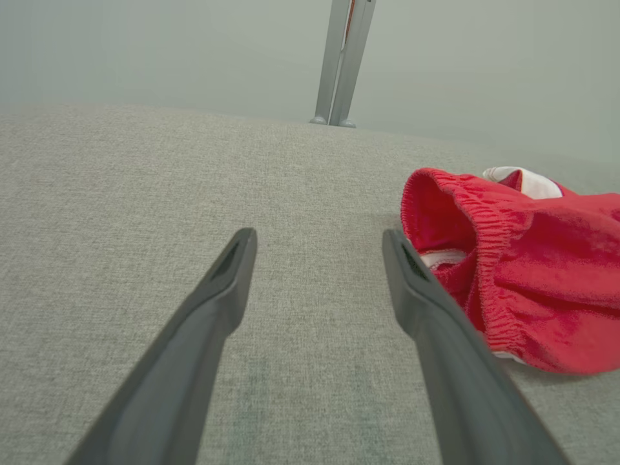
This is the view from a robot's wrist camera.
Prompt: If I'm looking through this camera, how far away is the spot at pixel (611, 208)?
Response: 20.5cm.

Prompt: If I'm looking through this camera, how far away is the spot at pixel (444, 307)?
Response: 7.4cm.

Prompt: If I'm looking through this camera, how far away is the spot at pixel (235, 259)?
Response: 8.9cm.

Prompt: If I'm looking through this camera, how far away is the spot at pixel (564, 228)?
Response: 15.9cm.

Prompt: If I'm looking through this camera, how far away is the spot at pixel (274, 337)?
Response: 16.4cm.

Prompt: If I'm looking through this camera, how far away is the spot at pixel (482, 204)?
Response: 16.6cm.

